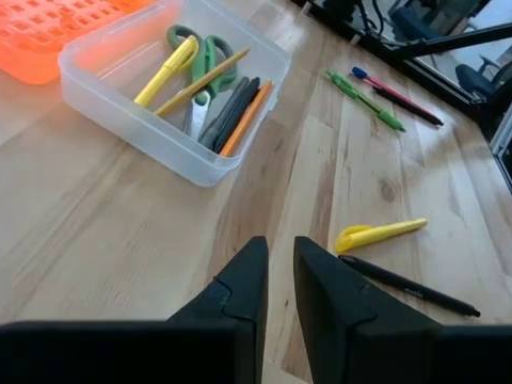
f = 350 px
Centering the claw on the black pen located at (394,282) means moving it 10.3 cm right and 10.5 cm down.
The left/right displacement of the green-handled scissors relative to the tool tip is 5.8 cm left.
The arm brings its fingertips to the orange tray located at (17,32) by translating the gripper 18.4 cm left, 8.2 cm up and 18.1 cm forward.
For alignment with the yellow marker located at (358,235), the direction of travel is right.
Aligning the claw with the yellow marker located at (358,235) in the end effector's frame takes 7.7 cm right and 7.3 cm down.
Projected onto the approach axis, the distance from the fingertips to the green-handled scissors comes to 25.5 cm.
